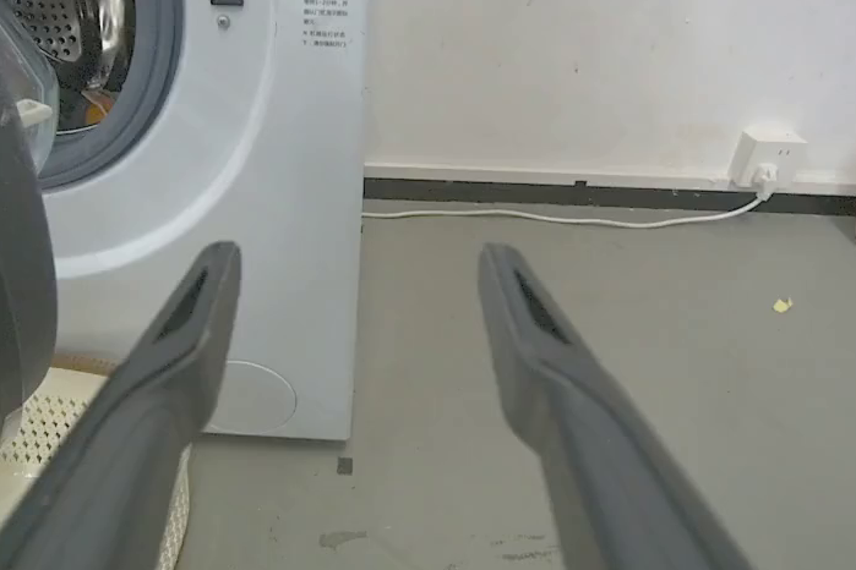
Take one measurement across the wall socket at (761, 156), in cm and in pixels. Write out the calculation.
Real size ≈ 10.5 cm
Endpoints: (736, 149), (797, 168)
Size in pixels = sqrt((797 - 736)^2 + (168 - 149)^2) = 64 px
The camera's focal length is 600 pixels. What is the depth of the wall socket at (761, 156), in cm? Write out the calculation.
Depth = focal length * real size / size in pixels = 600 * 10.5 / 64 = 98.4 cm
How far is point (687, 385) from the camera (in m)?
0.74
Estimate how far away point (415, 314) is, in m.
0.84
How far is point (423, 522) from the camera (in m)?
0.59
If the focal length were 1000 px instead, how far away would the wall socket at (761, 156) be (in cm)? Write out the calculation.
Depth = focal length * real size / size in pixels = 1000 * 10.5 / 64 = 164.1 cm
